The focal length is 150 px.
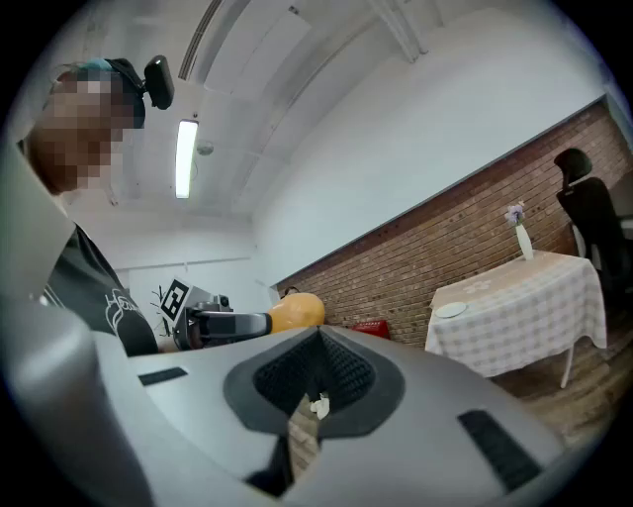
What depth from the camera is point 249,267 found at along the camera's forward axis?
2.955 meters

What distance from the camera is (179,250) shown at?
222.2cm

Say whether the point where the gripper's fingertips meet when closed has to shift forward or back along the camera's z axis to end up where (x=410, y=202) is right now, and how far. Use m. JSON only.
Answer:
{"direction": "forward", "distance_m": 0.994}

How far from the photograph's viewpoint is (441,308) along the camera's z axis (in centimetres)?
62.9

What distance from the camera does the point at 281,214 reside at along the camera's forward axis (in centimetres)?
244.9

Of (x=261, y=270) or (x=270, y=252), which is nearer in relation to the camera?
(x=270, y=252)

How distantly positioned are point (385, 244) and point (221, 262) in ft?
9.406

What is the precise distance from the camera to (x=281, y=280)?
8.623ft

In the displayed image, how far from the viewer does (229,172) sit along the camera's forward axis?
2.158 meters

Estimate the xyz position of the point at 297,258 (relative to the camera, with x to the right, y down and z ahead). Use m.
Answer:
(-0.311, 0.093, 2.219)

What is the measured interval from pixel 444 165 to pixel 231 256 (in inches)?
136.21

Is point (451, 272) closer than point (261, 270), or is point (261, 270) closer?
point (451, 272)

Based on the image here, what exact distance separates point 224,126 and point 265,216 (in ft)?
5.693

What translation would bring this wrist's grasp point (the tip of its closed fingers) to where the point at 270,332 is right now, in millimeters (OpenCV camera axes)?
(-45, 34, 42)

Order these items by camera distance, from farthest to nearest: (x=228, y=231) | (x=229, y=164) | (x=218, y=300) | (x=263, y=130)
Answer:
(x=228, y=231) > (x=229, y=164) > (x=263, y=130) > (x=218, y=300)

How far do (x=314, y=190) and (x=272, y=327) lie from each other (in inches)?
76.48

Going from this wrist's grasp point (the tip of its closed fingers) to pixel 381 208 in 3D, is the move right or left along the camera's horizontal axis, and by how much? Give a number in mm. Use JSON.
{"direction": "right", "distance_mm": 592}

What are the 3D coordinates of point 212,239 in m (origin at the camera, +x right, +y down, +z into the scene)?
(-2.175, -0.280, 2.695)

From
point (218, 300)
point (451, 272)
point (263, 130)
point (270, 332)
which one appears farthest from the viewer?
point (263, 130)

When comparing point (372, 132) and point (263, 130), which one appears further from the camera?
point (263, 130)

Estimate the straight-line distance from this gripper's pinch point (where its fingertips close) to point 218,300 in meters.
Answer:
0.198

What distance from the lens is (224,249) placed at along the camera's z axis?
2.774 metres

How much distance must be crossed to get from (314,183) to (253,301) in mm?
2391

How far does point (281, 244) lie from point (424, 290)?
2.137m

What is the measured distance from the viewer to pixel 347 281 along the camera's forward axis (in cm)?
178.3

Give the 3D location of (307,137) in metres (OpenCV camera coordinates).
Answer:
(-0.162, -1.727, 1.905)

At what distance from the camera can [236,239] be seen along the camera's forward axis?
3032mm
